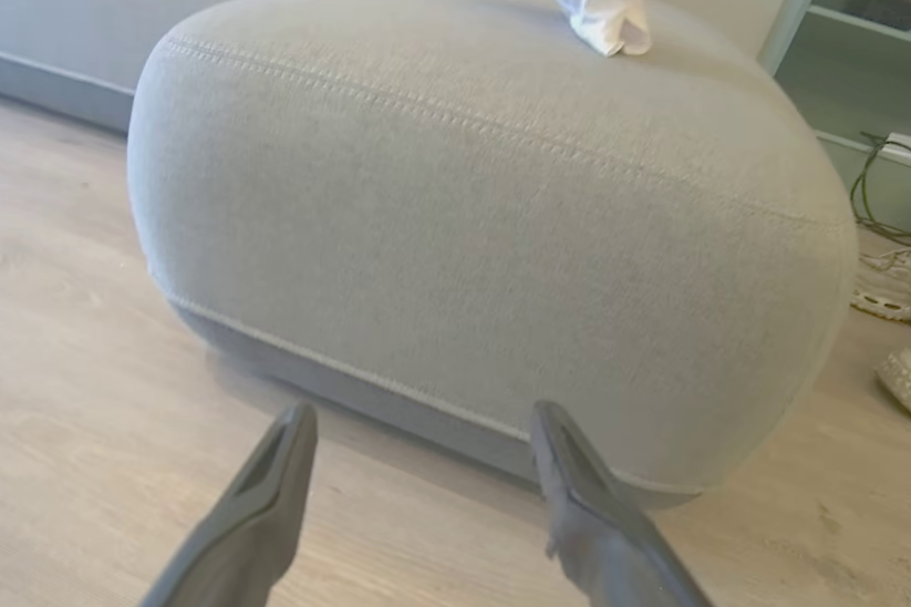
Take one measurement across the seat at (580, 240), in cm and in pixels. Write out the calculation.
True size ≈ 54.1 cm
Opposite edges: (129, 141), (849, 299)
Size in the image = √((849 − 129)² + (299 − 141)²) = 737 px
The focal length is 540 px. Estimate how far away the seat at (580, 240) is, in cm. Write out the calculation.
Distance = focal length × true size ÷ size in the image = 540 × 54.1 ÷ 737 = 39.6 cm
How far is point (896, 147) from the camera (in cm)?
147.0
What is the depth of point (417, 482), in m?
0.549
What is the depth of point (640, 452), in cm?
42.3
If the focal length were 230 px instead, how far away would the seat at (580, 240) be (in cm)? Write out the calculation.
Distance = focal length × true size ÷ size in the image = 230 × 54.1 ÷ 737 = 16.9 cm
